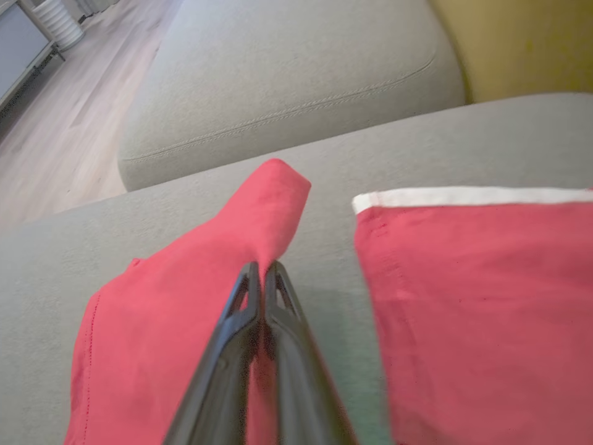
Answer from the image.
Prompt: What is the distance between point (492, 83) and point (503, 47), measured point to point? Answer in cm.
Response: 4.1 centimeters

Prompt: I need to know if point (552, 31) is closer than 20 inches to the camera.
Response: Yes

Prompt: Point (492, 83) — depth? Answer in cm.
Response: 39.2 centimeters

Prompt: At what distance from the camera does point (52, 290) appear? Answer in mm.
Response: 282 millimeters

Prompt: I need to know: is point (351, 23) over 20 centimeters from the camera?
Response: Yes

